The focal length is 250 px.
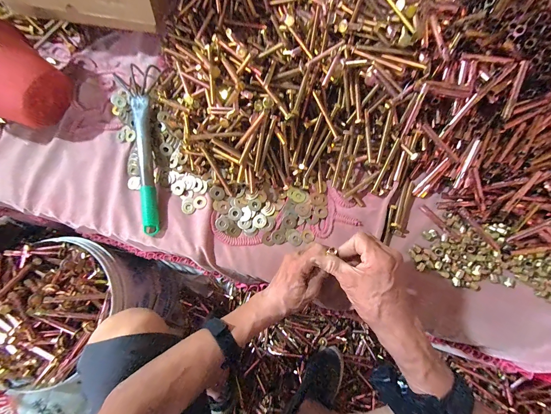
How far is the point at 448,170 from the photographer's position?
0.454m

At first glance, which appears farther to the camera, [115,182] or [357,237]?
[115,182]

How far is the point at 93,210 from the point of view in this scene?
0.489m

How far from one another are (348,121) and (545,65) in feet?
0.990

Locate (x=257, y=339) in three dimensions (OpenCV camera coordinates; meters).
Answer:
(-0.057, 0.408, 0.780)

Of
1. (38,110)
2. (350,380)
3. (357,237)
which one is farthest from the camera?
(350,380)

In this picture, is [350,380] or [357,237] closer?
[357,237]

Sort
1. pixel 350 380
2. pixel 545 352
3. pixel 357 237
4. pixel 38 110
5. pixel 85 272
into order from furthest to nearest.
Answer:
pixel 350 380 > pixel 85 272 > pixel 38 110 > pixel 545 352 > pixel 357 237

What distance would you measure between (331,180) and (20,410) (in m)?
0.775

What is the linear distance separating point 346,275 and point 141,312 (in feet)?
1.027

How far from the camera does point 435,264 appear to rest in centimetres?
44.0

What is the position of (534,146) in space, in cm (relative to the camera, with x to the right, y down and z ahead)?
(42.1, -9.8, 41.2)

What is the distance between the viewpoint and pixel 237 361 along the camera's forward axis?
2.494ft

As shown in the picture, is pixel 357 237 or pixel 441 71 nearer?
pixel 357 237

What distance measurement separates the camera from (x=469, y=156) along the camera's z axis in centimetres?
43.7

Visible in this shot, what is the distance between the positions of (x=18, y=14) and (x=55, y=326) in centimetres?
65.3

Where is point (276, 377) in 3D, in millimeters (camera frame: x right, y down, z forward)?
(3, 498, 742)

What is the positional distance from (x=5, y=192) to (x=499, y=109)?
36.39 inches

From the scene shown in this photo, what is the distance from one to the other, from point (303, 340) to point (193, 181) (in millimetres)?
578

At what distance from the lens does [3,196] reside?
1.648 feet

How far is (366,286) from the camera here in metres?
0.304

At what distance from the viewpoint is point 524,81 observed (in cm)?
41.3

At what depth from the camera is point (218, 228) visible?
46.1cm
